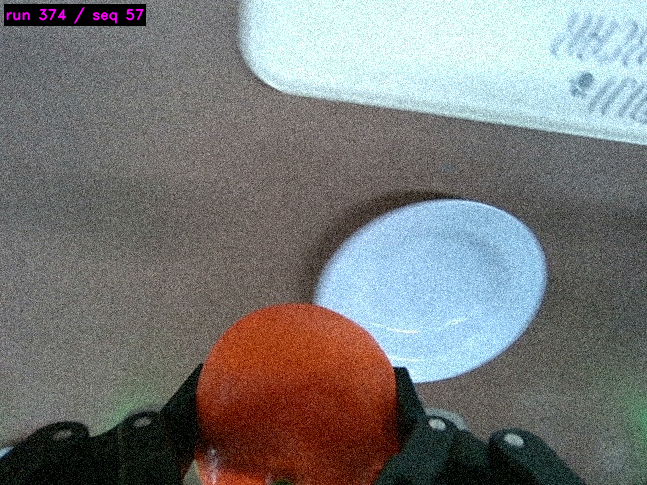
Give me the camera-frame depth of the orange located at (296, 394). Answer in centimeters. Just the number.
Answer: 11.4
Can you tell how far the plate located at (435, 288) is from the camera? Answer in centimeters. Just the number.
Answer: 40.4
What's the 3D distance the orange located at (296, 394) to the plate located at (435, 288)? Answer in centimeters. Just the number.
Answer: 31.4
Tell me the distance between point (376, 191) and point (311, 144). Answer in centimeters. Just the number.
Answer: 7.2
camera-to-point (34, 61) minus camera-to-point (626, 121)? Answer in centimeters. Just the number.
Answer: -4.9
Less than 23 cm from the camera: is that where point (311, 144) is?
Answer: No.
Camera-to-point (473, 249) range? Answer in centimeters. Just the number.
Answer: 37.5
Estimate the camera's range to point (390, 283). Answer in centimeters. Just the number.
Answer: 39.2
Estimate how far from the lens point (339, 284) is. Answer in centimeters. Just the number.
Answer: 37.1
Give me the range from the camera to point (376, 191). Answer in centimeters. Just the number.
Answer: 35.3
